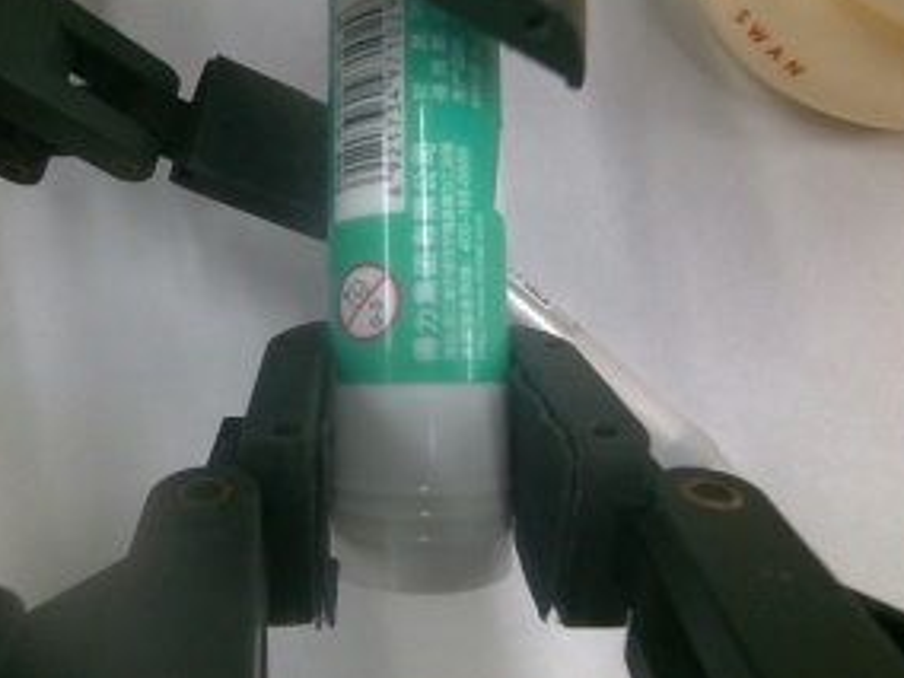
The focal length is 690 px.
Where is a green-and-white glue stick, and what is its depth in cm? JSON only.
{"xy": [415, 221], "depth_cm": 7.3}
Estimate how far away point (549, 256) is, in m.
0.159
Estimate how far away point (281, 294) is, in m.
0.165
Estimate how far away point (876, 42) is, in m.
0.123
